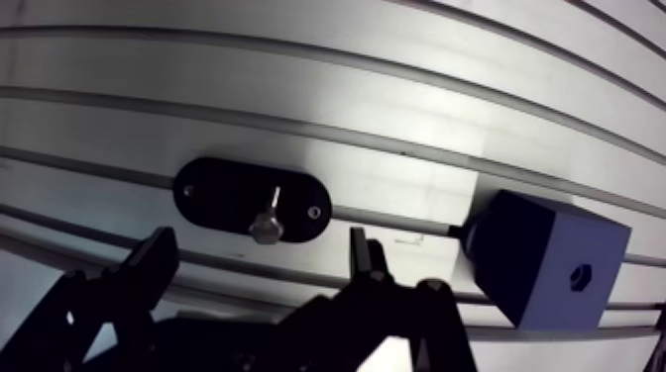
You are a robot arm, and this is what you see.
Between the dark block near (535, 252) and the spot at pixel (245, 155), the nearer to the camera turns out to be the dark block near (535, 252).
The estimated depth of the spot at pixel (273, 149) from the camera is 241 mm.
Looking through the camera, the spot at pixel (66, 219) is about 242 mm away.
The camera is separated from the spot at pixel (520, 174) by 257 mm.
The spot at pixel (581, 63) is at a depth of 243 mm.
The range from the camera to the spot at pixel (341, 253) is 257 mm.
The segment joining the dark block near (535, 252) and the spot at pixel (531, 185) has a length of 77 mm.
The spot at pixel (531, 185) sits 255 mm from the camera.
